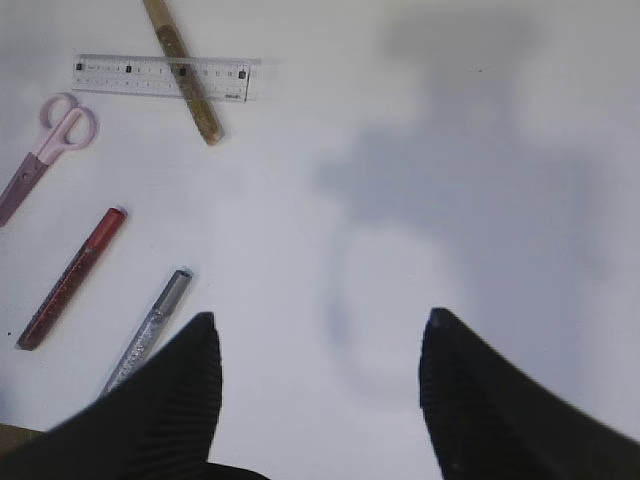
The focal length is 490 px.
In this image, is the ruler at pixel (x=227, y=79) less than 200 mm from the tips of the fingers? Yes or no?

no

